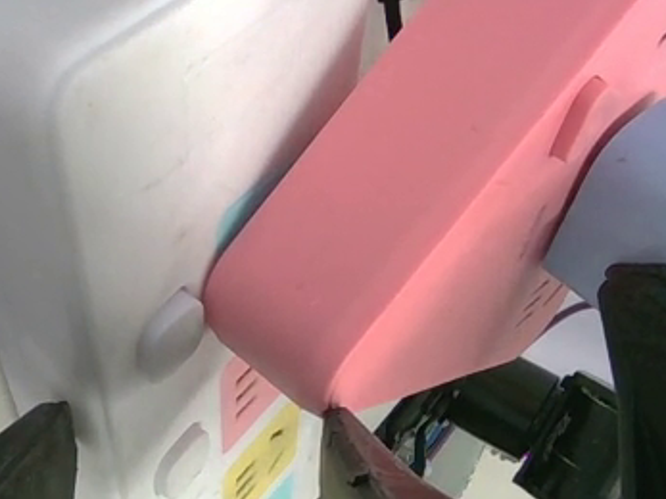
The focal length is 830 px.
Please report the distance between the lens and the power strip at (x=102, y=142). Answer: 10.4cm
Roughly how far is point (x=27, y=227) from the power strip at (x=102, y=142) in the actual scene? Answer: 1.7cm
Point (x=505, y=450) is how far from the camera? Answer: 54.8cm
